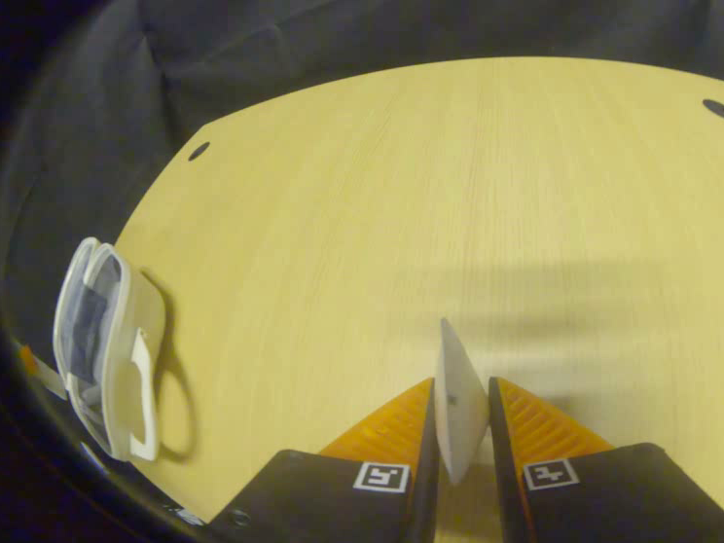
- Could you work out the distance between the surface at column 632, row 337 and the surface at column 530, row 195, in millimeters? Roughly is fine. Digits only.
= 128
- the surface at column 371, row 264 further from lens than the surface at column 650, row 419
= Yes.
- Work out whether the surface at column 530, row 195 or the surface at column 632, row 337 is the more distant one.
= surface at column 530, row 195
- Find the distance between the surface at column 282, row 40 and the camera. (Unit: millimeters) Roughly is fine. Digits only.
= 501
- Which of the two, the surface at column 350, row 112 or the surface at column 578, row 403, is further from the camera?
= surface at column 350, row 112
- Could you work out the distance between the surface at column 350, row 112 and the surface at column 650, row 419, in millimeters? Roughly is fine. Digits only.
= 433
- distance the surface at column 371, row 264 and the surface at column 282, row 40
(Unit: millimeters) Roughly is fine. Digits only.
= 673
